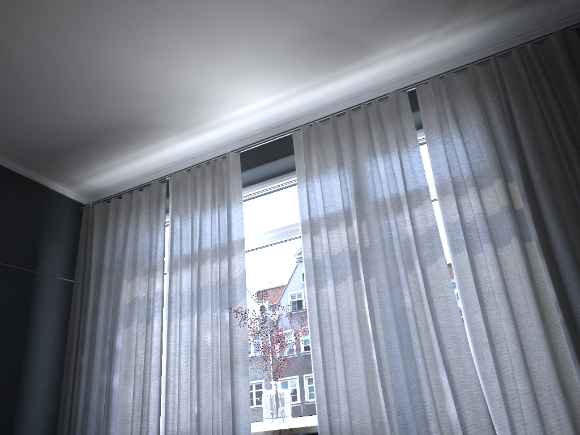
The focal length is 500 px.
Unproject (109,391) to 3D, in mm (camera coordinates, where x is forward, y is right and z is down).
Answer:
(3535, -1274, 1165)

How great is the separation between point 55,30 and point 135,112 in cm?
81

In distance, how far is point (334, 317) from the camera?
2.95m

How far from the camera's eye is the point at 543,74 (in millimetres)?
2816

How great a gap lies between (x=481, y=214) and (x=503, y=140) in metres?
0.46

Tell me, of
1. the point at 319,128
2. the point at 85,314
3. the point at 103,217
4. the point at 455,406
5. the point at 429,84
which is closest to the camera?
the point at 455,406

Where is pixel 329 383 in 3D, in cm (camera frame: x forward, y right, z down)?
(277, 22, 87)

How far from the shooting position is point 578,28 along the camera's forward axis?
2.86m

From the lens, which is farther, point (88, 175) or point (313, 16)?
point (88, 175)

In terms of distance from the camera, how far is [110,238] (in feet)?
13.4

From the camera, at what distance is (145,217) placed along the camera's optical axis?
399 centimetres

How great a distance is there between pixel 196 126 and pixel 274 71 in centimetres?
82

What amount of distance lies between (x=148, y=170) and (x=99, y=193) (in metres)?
0.62

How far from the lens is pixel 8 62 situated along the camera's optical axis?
3.08 m

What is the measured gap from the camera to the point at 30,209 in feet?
13.5

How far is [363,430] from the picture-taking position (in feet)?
8.61

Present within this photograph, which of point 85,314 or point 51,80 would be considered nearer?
point 51,80

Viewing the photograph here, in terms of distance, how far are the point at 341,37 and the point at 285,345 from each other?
1.96 meters

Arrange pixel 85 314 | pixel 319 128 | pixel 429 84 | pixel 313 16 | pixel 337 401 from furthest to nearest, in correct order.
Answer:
1. pixel 85 314
2. pixel 319 128
3. pixel 429 84
4. pixel 313 16
5. pixel 337 401

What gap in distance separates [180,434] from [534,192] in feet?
8.17

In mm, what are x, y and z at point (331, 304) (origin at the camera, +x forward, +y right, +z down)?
(2984, 247, 469)

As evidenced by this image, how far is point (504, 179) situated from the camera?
2.72 m
